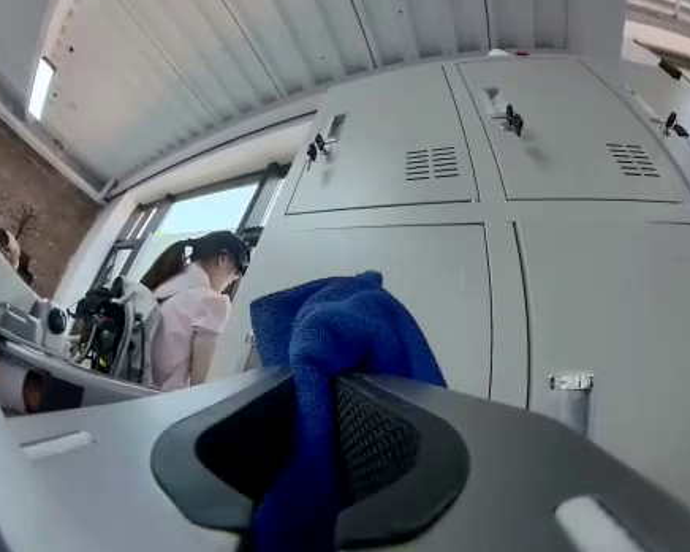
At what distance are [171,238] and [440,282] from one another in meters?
2.460

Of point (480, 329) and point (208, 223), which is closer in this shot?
point (480, 329)

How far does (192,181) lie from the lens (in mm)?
2028

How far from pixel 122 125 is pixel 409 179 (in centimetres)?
322.1

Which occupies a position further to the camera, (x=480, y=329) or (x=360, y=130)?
(x=360, y=130)

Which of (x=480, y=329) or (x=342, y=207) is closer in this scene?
(x=480, y=329)

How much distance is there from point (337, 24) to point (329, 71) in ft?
1.061

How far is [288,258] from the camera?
0.983 feet

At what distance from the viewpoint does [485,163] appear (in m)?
0.264

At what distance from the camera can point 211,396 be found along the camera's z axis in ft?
0.232

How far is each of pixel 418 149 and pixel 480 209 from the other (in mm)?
136

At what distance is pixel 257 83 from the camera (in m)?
1.338

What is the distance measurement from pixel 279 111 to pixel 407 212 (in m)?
1.623

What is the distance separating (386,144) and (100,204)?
4713 millimetres

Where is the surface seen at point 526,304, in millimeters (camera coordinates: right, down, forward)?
(158, 28, 189)

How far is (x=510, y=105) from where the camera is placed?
248 millimetres

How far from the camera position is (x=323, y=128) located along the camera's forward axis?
1.385 feet

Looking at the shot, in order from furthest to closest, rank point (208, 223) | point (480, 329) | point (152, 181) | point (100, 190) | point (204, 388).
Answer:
point (100, 190) > point (152, 181) > point (208, 223) > point (480, 329) > point (204, 388)

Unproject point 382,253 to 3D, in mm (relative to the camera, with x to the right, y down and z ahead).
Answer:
(40, -23, 259)

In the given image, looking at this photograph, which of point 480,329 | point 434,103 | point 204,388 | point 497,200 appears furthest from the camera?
point 434,103

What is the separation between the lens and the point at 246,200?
1764 mm

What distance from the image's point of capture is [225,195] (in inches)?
75.87

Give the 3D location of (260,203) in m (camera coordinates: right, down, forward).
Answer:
(-0.596, -0.510, 1.566)
